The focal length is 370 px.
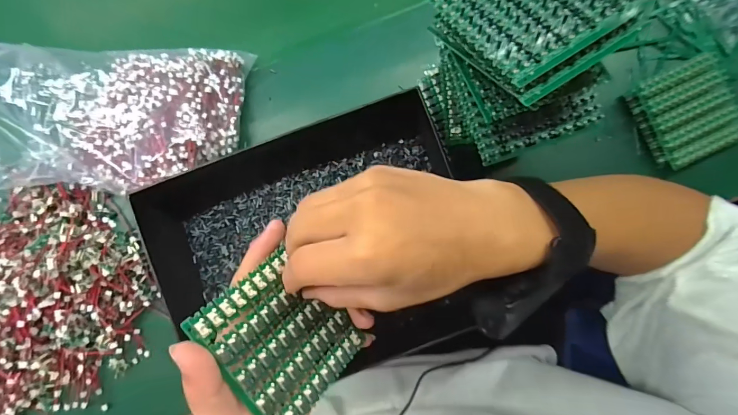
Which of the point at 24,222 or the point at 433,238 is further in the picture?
the point at 24,222

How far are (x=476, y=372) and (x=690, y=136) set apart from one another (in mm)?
323

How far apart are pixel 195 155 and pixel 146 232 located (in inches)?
3.30

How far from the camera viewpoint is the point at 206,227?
1.066 feet

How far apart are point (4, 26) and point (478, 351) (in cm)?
86.8

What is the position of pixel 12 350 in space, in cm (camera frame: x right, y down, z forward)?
(-32.0, 12.9, 33.6)

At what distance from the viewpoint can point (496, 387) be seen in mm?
382

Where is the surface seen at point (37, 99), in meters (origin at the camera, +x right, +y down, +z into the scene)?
(-0.258, -0.084, 0.296)

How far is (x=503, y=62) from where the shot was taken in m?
0.188

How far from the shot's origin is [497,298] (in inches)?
8.82

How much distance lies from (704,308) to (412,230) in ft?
0.665

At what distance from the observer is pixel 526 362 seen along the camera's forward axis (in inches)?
14.72

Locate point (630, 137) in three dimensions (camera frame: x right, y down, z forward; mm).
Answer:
(260, -69, 357)

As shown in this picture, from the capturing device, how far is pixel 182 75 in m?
0.332

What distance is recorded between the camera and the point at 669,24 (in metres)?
0.359

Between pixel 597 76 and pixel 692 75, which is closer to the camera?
pixel 597 76

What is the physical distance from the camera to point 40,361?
1.134ft

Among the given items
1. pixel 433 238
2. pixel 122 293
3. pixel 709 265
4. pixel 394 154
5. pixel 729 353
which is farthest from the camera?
pixel 122 293

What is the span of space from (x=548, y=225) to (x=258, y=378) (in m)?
0.179

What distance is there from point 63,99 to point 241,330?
0.254 metres

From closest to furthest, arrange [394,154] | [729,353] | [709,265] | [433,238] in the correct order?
[433,238], [729,353], [709,265], [394,154]

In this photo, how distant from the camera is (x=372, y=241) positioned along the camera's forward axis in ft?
0.514

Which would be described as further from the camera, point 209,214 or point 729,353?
point 209,214
